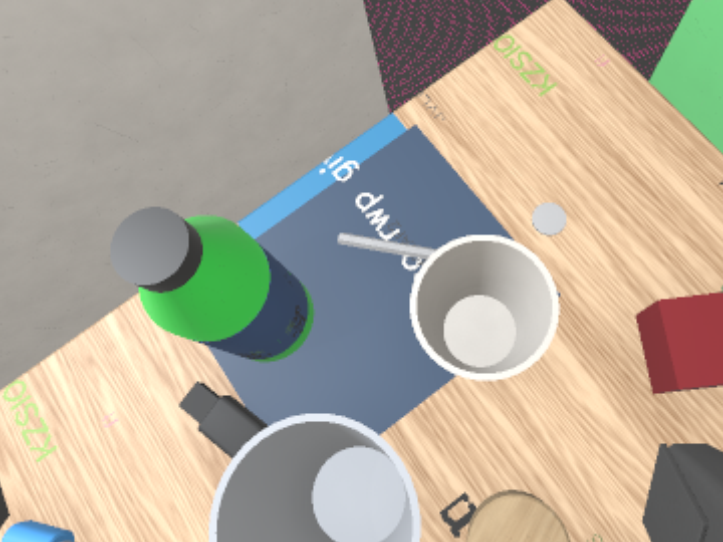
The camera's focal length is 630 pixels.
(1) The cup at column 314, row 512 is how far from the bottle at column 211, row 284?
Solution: 16 cm
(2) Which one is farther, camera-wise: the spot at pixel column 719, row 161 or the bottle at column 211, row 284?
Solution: the spot at pixel column 719, row 161
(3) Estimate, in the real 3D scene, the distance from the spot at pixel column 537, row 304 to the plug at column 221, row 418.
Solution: 18 cm
